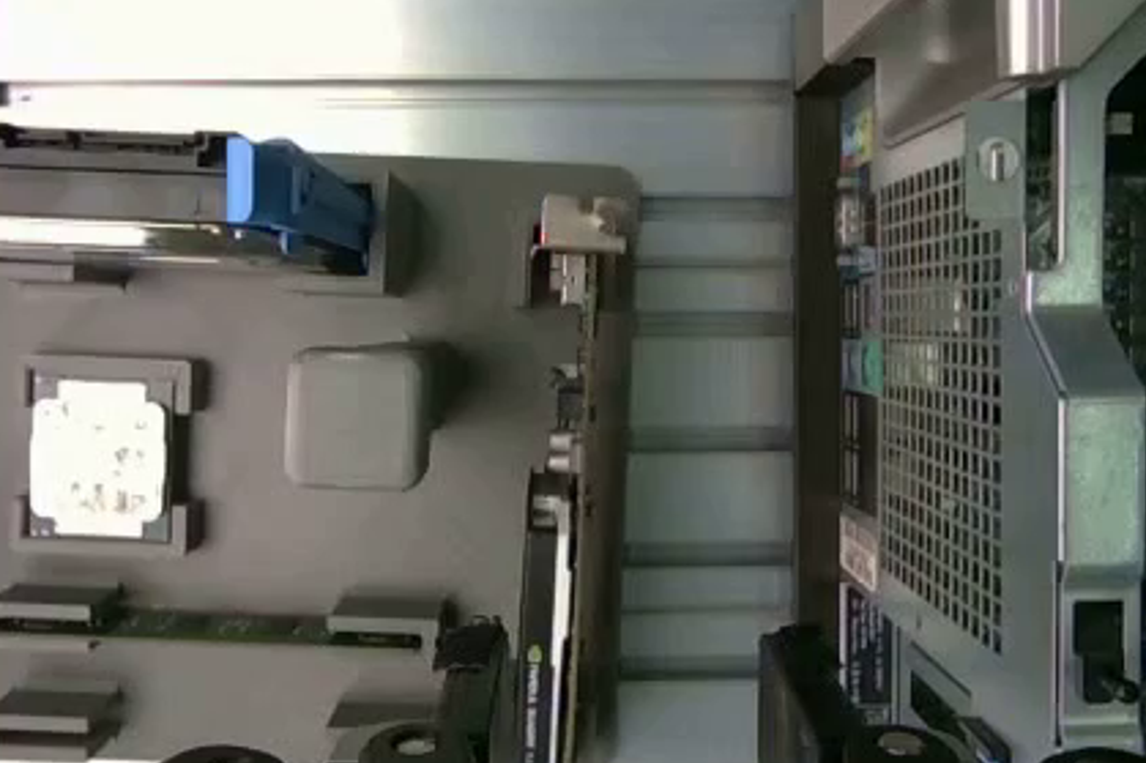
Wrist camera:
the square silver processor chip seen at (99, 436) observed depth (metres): 0.35
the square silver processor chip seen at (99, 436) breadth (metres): 0.04
